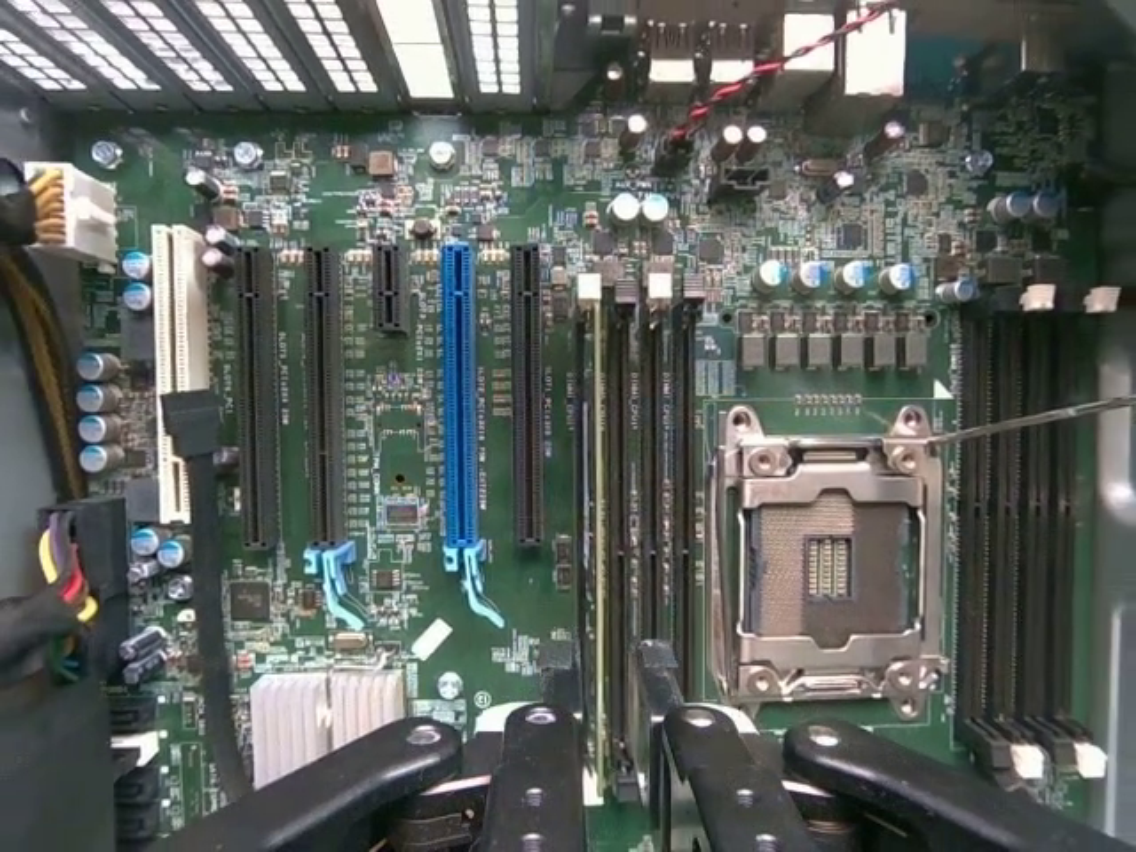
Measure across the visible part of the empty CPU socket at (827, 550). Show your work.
Real span ≈ 8.4 cm
Endpoints: (826, 436), (829, 699)
Apparent span = √((829 − 826)² + (699 − 436)²) = 263 px
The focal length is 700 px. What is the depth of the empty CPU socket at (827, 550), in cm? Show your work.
Distance from the camera = focal length × real span / apparent span = 700 × 8.4 / 263 = 22.4 cm
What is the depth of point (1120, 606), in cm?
22.1
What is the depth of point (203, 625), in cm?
20.6
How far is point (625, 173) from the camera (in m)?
0.217
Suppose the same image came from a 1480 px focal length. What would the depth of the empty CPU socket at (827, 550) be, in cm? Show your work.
Distance from the camera = focal length × real span / apparent span = 1480 × 8.4 / 263 = 47.3 cm
